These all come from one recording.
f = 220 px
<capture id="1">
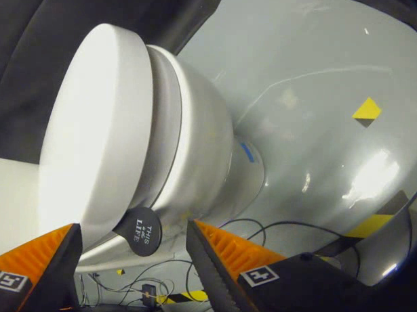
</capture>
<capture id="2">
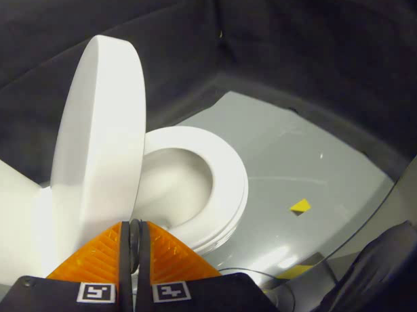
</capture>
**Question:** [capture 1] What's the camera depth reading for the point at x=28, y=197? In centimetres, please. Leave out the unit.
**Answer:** 37.8

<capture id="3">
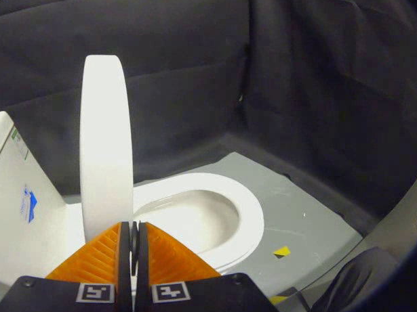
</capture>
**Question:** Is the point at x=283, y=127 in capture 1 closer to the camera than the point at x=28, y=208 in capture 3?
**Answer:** no

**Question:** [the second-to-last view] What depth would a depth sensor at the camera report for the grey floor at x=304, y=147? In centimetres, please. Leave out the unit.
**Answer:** 85.2

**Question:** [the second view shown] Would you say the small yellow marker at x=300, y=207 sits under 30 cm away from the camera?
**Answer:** no

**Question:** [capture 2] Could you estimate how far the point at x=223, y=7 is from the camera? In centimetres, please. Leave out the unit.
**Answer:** 78.5

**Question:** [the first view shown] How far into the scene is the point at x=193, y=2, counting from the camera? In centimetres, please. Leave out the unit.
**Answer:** 69.9

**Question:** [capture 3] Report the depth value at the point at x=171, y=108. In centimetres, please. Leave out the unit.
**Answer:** 93.1

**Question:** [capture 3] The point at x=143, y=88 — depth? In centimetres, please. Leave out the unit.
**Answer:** 79.8

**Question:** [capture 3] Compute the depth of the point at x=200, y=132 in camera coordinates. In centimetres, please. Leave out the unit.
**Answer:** 111.9

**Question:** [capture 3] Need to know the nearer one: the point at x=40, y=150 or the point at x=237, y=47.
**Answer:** point at x=40, y=150

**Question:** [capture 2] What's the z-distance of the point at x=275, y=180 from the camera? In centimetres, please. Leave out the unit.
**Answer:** 79.5

